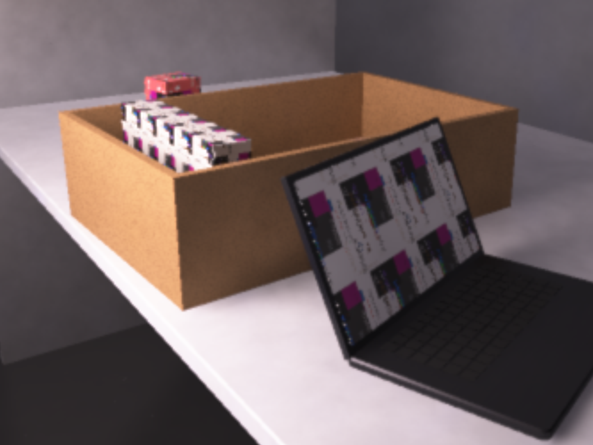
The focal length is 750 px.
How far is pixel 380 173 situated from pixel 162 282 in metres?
0.305

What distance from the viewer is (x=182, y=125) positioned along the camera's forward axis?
1.029 meters

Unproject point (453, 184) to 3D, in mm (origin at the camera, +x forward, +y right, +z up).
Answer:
(1007, 215, 52)

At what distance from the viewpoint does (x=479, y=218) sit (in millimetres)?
1189

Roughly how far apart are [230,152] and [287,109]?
0.461 meters

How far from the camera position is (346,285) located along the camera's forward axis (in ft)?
2.662

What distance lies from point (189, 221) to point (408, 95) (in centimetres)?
62.5

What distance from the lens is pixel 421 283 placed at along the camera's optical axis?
0.911 m

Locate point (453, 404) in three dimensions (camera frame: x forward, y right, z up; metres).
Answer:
(0.726, 0.153, -0.178)

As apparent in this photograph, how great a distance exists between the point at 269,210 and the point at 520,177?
629 millimetres

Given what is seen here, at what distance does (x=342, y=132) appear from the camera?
1.481 meters

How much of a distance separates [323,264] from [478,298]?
234mm

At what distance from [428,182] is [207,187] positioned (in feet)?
0.937

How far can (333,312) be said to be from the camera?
2.593 feet

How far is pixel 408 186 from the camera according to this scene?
36.62 inches

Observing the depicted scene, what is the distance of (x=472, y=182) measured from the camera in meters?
1.160

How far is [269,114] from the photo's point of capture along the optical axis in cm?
137.2

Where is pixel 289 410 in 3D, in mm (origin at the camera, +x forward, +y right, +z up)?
(735, -6, -181)
